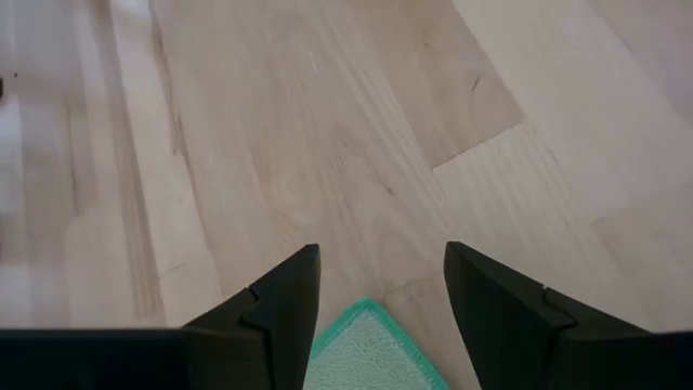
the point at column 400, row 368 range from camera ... 15.7 cm
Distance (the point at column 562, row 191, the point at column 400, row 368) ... 10.5 cm
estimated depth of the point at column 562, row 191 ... 14.6 cm
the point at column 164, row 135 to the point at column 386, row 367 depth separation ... 9.3 cm
